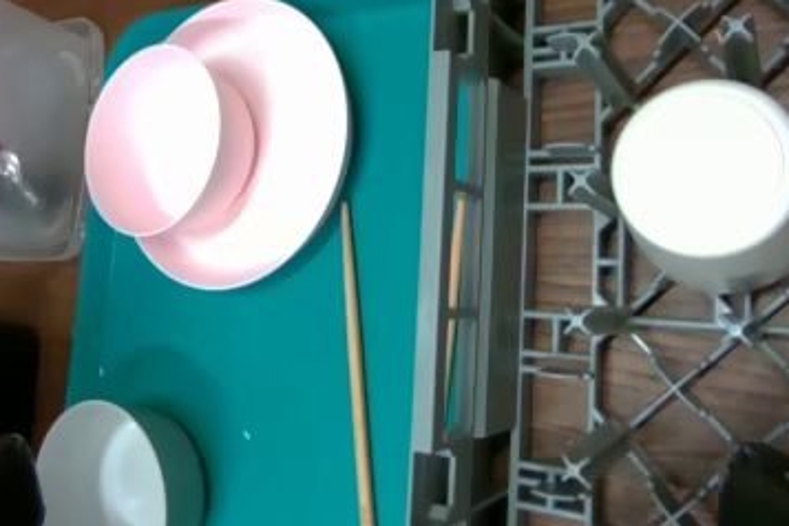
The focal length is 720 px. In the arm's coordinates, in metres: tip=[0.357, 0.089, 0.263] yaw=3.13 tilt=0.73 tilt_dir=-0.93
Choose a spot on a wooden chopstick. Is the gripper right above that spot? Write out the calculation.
Wooden chopstick: pixel (350, 266)
Where the gripper would land: (652, 363)
Gap right in the picture ~ -0.163 m
Gap up in the picture ~ 0.047 m
Picture right, in the arm's axes = (cos(yaw), sin(yaw)) = (cos(3.13), sin(3.13)) = (-1.000, 0.012)
Picture up, in the arm's axes = (-sin(yaw), cos(yaw)) = (-0.012, -1.000)
Move = gap right * picture right + gap up * picture up = -0.163 * (-1.000, 0.012) + 0.047 * (-0.012, -1.000) = (0.162, -0.049) m
New position = tip + move = (0.357, 0.089) + (0.162, -0.049) = (0.519, 0.040) m
Length of the move = sqrt(0.162**2 + (-0.049)**2) = 0.169 m
Lined up (within 0.02 m)? 0.169 >= 0.02, so no
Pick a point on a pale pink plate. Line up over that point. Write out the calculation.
Pale pink plate: pixel (261, 49)
Where the gripper would land: (652, 363)
Gap right in the picture ~ -0.228 m
Gap up in the picture ~ 0.185 m
Picture right, in the arm's axes = (cos(yaw), sin(yaw)) = (cos(3.13), sin(3.13)) = (-1.000, 0.012)
Picture up, in the arm's axes = (-sin(yaw), cos(yaw)) = (-0.012, -1.000)
Move = gap right * picture right + gap up * picture up = -0.228 * (-1.000, 0.012) + 0.185 * (-0.012, -1.000) = (0.226, -0.188) m
New position = tip + move = (0.357, 0.089) + (0.226, -0.188) = (0.583, -0.099) m
Length of the move = sqrt(0.226**2 + (-0.188)**2) = 0.294 m
Lined up before moving (within 0.02 m)? 0.294 >= 0.02, so no
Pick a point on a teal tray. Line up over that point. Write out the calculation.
Teal tray: pixel (228, 359)
Where the gripper would land: (652, 363)
Gap right in the picture ~ -0.254 m
Gap up in the picture ~ -0.009 m
Picture right, in the arm's axes = (cos(yaw), sin(yaw)) = (cos(3.13), sin(3.13)) = (-1.000, 0.012)
Picture up, in the arm's axes = (-sin(yaw), cos(yaw)) = (-0.012, -1.000)
Move = gap right * picture right + gap up * picture up = -0.254 * (-1.000, 0.012) + (-0.009) * (-0.012, -1.000) = (0.254, 0.006) m
New position = tip + move = (0.357, 0.089) + (0.254, 0.006) = (0.611, 0.095) m
Length of the move = sqrt(0.254**2 + 0.006**2) = 0.254 m
Lined up before moving (within 0.02 m)? 0.254 >= 0.02, so no
